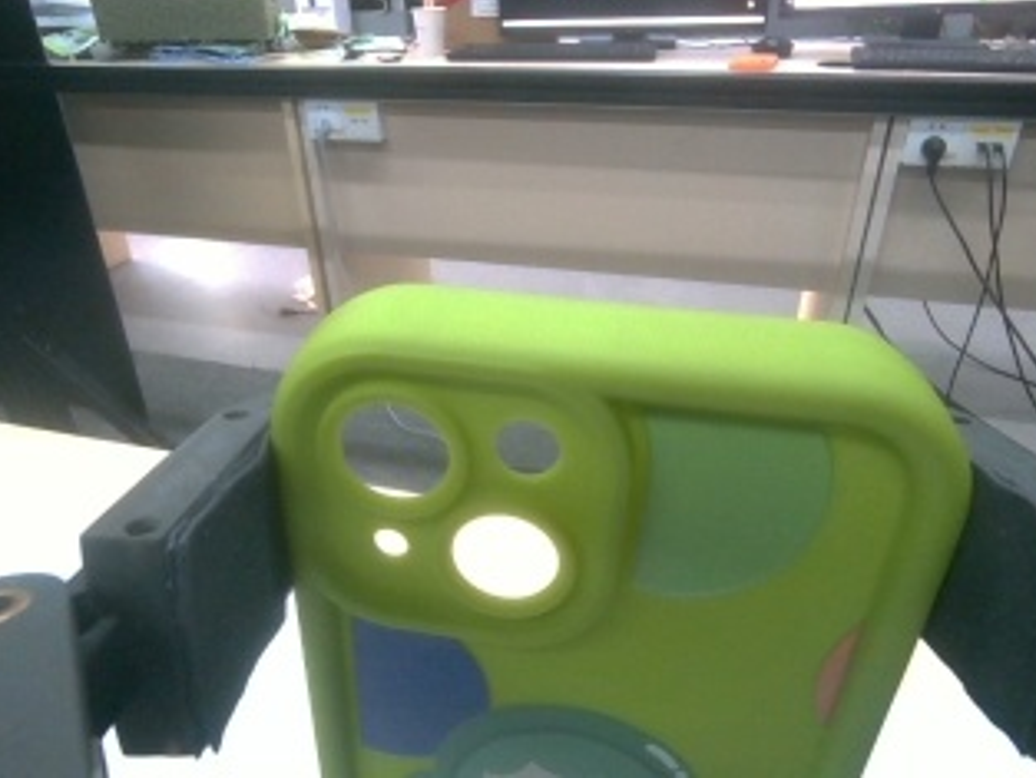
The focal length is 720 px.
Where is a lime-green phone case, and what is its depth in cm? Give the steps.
Pixel: (627, 501)
Opposite edges: (289, 533), (954, 533)
Apparent size = 954 - 289 = 665 px
Physical size ≈ 7.6 cm
Distance from the camera = focal length × physical size / apparent size = 720 × 7.6 / 665 = 8.2 cm
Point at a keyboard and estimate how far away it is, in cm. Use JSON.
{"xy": [921, 57], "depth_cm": 129.4}
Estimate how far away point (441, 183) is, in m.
1.56
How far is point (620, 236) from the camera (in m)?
1.53
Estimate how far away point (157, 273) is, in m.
2.50
